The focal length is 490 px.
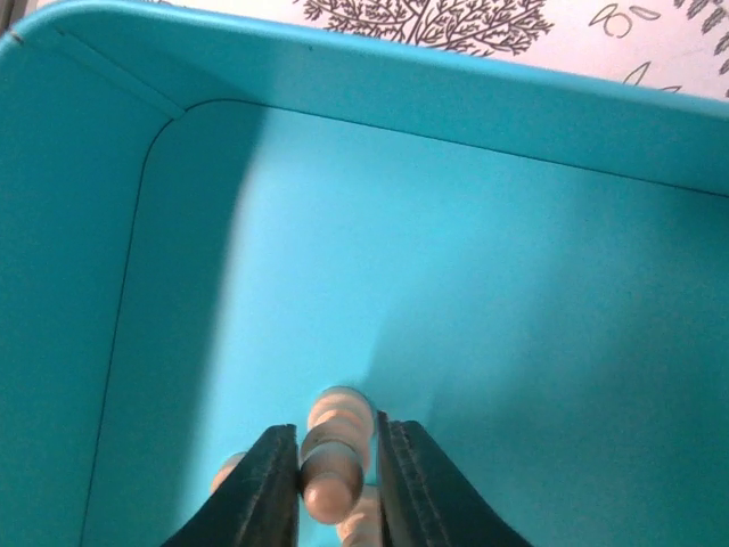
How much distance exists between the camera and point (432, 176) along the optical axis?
0.397 feet

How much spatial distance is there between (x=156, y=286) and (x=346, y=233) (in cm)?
5.2

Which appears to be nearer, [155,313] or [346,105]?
[346,105]

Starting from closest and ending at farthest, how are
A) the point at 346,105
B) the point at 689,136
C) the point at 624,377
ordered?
the point at 689,136 → the point at 346,105 → the point at 624,377

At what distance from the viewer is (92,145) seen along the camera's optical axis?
0.317 feet

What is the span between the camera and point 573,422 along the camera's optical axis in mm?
125

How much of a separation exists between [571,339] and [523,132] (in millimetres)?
55

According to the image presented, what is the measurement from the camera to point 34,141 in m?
0.079

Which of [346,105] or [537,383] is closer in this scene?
[346,105]

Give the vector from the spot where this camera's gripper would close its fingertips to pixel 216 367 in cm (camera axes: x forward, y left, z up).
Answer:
(3.1, 3.5, 1.0)

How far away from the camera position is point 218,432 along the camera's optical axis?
0.127 metres

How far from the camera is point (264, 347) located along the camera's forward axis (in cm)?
12.5

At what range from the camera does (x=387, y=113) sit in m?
0.102

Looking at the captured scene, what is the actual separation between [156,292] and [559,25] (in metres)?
0.120

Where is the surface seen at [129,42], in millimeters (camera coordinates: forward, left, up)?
(78, 39, 38)

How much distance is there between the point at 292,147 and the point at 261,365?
0.056 meters

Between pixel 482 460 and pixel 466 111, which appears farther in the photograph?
pixel 482 460

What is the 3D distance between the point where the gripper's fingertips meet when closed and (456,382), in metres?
0.040

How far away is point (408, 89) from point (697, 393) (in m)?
0.105

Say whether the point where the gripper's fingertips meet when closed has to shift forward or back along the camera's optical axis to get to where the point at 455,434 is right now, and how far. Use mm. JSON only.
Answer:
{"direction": "forward", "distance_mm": 30}

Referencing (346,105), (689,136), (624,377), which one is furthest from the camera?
(624,377)

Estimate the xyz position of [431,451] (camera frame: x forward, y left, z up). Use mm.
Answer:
(78, -10, -28)

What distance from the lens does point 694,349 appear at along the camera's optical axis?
0.402 feet

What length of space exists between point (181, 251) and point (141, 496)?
2.68 inches

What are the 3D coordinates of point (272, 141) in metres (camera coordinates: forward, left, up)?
(0.121, 0.023, 0.033)

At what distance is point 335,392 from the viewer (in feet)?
0.400

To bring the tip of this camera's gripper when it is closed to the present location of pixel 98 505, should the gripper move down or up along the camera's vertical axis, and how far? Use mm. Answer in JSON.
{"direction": "down", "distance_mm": 29}
